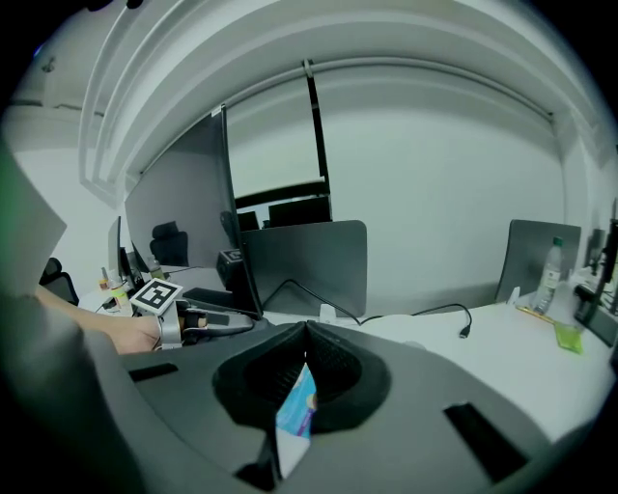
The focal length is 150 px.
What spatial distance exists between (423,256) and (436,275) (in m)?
0.11

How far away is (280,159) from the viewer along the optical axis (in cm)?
56.3

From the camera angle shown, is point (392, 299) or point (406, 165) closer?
point (406, 165)

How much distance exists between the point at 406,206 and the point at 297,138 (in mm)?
510

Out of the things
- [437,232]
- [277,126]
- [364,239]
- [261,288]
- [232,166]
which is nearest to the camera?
[364,239]

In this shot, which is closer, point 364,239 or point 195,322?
point 195,322

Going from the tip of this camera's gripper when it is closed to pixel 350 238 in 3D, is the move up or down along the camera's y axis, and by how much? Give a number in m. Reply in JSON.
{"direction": "up", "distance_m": 0.072}

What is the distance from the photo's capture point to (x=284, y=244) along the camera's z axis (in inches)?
13.12

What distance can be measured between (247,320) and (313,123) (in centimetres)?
69.9

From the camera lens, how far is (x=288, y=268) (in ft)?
1.14

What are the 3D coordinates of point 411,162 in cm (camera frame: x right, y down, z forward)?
(38.3, -32.0, 43.3)

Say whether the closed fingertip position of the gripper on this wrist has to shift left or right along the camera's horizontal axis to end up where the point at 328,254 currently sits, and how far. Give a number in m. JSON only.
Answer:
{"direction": "right", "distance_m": 0.050}

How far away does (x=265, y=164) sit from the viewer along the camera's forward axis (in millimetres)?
585

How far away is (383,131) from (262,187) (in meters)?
0.55

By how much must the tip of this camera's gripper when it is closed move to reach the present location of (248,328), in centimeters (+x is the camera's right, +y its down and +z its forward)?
(-9.0, 7.6, 10.2)

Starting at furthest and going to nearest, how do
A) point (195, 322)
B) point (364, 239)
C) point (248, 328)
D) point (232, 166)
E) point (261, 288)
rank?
point (232, 166) → point (261, 288) → point (364, 239) → point (248, 328) → point (195, 322)

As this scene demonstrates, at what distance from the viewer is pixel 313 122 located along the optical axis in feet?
1.61

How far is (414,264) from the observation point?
0.51 m

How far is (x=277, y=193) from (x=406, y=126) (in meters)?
0.59

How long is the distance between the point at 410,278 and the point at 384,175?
0.42 m

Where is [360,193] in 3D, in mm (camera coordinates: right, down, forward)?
(193, -206, 512)

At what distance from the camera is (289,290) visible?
0.36 m

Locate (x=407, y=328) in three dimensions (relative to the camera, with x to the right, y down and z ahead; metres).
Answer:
(0.232, 0.189, 0.280)

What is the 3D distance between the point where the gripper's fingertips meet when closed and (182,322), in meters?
0.18

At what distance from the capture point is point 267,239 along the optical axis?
34.1cm

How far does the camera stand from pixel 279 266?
352 mm

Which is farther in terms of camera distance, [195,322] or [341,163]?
[341,163]
